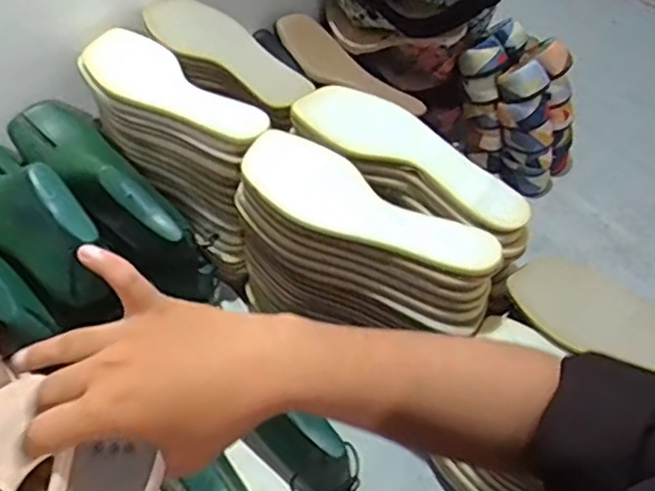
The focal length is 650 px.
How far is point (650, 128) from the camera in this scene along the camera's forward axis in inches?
34.97

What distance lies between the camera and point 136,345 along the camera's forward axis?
33.8cm

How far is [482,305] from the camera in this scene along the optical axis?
0.525 meters

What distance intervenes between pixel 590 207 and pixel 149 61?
572 millimetres

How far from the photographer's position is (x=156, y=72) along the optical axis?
2.236 ft

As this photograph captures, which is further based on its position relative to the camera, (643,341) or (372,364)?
(643,341)

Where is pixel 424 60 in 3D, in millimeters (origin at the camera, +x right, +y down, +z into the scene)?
(126, -239, 830)

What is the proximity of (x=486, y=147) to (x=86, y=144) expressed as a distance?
492mm

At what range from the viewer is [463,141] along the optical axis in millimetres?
890

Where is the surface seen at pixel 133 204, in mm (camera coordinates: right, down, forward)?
(-191, -41, 653)

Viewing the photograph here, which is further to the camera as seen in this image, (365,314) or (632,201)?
(632,201)

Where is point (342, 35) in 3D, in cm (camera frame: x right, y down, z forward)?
(2.1, -29.3, 90.1)

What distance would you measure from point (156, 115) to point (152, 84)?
37 millimetres

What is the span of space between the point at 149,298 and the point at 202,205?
1.192 ft

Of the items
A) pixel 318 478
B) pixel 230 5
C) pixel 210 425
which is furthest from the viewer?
pixel 230 5

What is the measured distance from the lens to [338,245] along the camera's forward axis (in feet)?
1.789

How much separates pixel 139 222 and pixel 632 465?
486 mm

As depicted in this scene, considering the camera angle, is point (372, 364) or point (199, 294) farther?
point (199, 294)

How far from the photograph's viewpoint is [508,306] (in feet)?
1.881

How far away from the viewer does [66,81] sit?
728 millimetres

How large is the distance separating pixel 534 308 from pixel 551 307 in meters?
0.015

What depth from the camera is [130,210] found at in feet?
2.125

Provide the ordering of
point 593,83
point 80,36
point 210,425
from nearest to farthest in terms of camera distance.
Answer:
point 210,425
point 80,36
point 593,83
